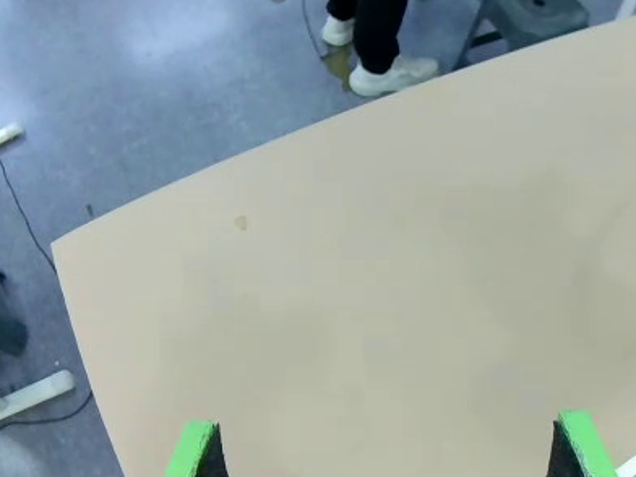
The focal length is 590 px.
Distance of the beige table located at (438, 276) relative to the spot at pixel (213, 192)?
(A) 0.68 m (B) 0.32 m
B
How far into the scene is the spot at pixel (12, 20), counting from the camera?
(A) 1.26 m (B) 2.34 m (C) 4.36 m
B
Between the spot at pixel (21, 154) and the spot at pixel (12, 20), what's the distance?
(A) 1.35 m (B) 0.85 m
B
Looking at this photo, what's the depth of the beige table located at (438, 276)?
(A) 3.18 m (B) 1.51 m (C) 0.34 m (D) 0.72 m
D
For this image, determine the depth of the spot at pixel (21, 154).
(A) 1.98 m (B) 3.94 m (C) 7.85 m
A
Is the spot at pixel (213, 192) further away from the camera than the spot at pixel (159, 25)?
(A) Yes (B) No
B
